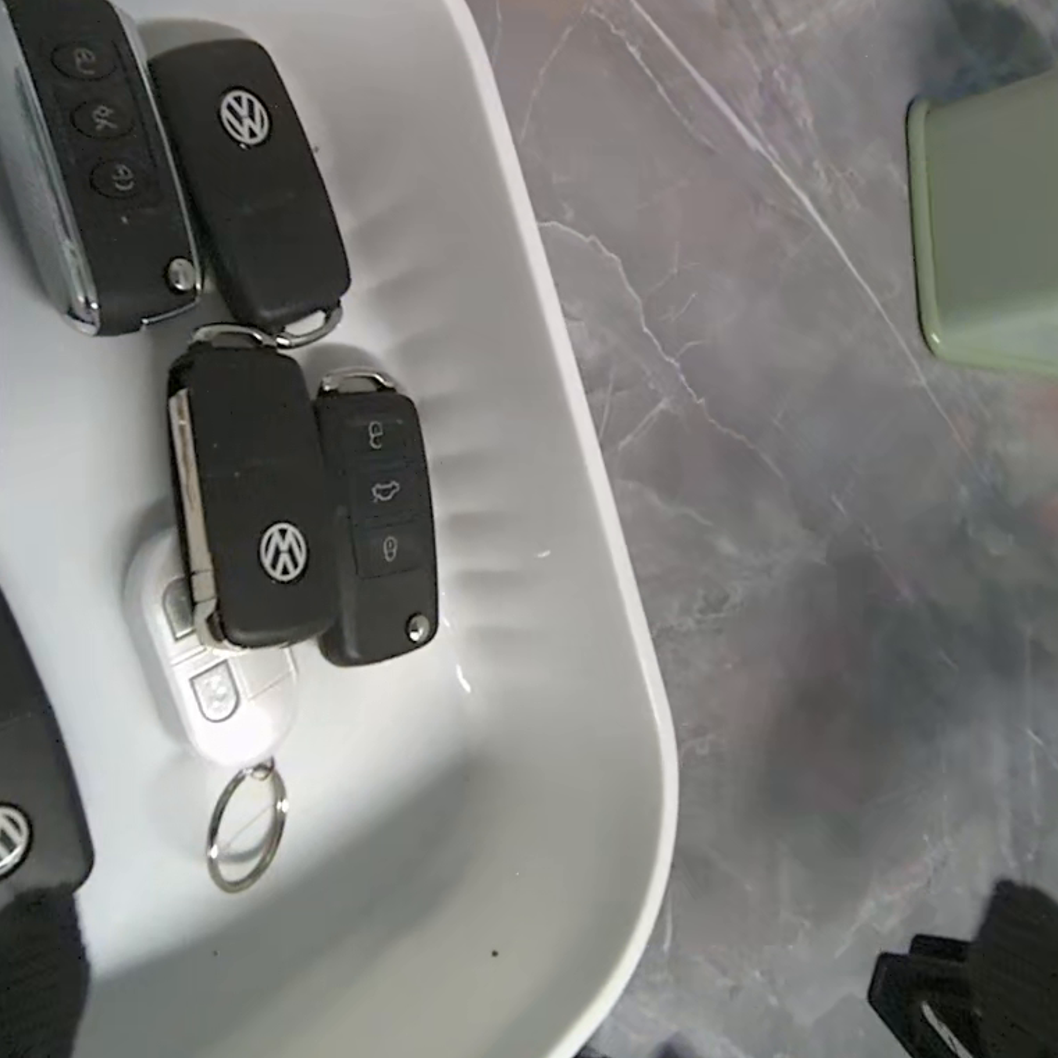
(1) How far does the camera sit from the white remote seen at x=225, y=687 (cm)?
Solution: Roughly 21.1 centimetres
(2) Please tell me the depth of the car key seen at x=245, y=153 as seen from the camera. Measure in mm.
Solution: Roughly 220 millimetres
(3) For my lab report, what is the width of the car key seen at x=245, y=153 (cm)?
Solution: Roughly 3.1 centimetres
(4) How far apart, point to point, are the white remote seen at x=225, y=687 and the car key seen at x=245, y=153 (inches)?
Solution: Roughly 4.6 inches
